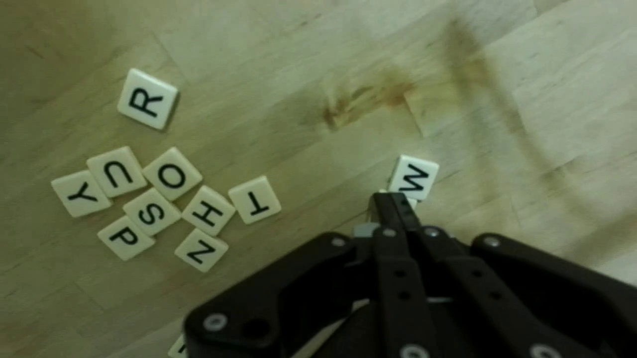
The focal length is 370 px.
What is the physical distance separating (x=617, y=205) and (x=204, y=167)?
20.4 cm

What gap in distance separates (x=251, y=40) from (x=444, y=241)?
0.104 meters

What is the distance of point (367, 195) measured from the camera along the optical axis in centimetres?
17.3

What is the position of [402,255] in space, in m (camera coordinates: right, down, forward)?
(0.024, 0.022, 0.110)

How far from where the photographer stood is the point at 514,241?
0.398 ft

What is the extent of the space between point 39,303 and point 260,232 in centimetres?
11.9

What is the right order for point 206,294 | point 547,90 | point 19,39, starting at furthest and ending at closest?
point 206,294 > point 547,90 > point 19,39

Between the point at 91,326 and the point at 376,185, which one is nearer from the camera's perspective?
the point at 376,185

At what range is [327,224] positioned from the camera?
17.8cm

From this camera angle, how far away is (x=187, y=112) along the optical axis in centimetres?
15.2

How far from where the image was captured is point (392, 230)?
129 millimetres

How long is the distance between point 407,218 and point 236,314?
3.08 inches

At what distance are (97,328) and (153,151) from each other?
0.354 feet

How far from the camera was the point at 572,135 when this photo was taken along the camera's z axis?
0.552 ft

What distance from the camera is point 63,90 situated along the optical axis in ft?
0.476

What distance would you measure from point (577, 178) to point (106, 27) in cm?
21.6

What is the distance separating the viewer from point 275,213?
0.169m

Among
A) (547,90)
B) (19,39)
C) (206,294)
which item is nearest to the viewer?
(19,39)

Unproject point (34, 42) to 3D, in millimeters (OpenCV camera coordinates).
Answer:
(-108, -52, 138)

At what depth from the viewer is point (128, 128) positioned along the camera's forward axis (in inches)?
6.01

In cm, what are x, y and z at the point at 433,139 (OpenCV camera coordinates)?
(5.0, -1.8, 16.4)

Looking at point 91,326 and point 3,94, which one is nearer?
point 3,94

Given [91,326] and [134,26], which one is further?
[91,326]
